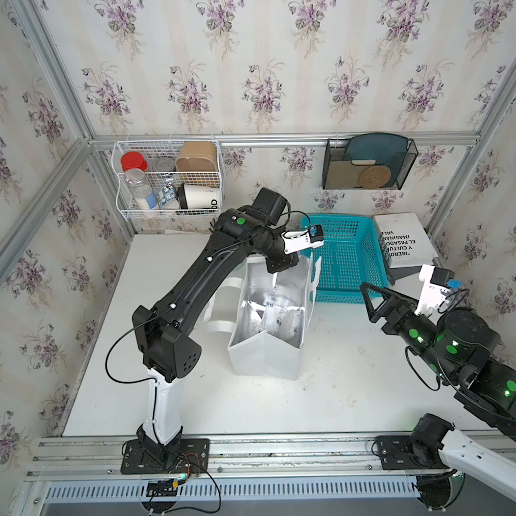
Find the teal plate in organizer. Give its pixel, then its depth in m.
(379, 149), 0.945 m
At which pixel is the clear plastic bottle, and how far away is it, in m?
(139, 190), 0.933 m
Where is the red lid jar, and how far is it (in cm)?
(130, 160), 94.0 cm
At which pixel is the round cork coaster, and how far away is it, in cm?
(370, 177), 99.3 cm
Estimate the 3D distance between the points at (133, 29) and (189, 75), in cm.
15.7
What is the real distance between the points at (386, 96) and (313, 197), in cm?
39.8
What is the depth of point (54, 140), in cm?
83.6
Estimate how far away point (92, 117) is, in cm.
92.4
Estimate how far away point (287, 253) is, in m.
0.705
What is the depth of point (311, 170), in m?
1.084
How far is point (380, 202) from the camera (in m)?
1.190
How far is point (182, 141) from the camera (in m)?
0.943
